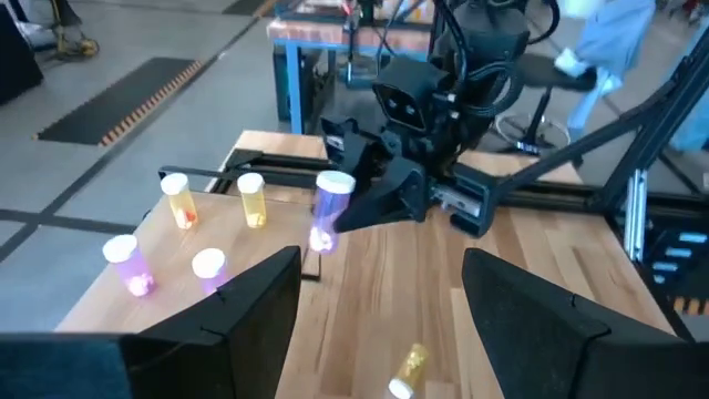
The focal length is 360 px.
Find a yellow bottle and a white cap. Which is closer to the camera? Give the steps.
Yellow bottle: at (249, 183), depth ≈ 38.0 cm
White cap: at (336, 182), depth ≈ 24.4 cm
Depths: 24.4 < 38.0
Closer to the camera: white cap
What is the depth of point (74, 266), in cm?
152.3
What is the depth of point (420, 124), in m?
0.282
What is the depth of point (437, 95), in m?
0.276
